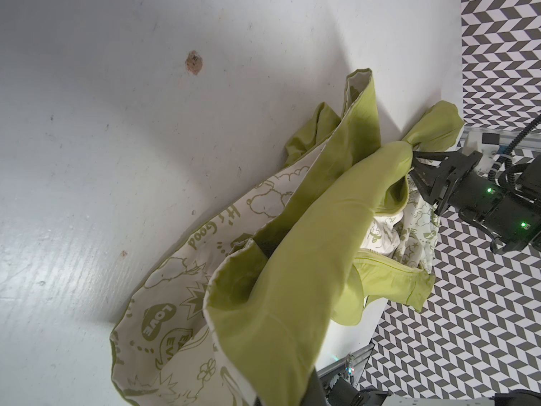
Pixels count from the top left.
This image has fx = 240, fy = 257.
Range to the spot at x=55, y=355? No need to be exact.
6 inches
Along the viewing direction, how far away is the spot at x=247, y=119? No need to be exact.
8 inches
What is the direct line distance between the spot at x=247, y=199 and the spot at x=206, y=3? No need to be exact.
5 inches
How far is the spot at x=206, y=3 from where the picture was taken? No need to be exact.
6 inches
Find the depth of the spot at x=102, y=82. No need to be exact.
5 inches
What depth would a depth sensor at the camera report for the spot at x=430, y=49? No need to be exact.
16 inches
